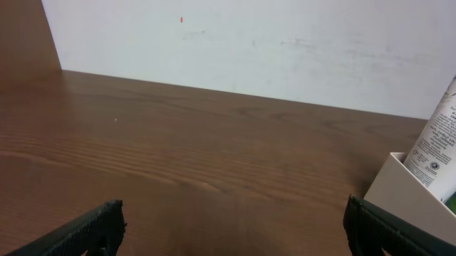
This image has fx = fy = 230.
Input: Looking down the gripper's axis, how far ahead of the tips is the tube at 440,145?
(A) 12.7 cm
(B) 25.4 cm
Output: A
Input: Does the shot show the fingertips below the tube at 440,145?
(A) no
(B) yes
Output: B
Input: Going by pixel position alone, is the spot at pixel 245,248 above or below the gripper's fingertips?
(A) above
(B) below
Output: B
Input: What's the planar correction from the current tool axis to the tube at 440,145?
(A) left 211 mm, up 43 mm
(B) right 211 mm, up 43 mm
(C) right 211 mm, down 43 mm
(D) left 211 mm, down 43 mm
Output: C
